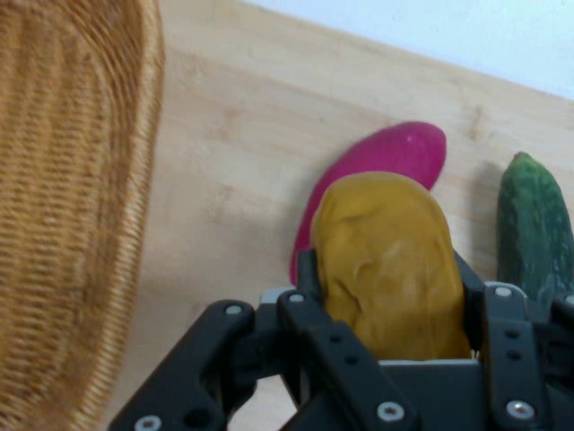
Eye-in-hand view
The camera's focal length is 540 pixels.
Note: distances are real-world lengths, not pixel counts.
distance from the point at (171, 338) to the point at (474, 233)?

7.1 inches

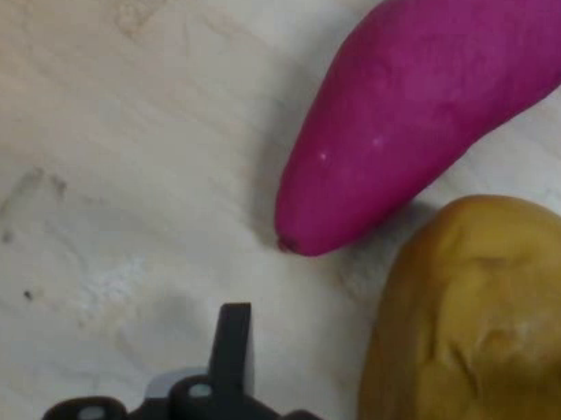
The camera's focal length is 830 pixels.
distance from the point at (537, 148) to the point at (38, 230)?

5.8 inches

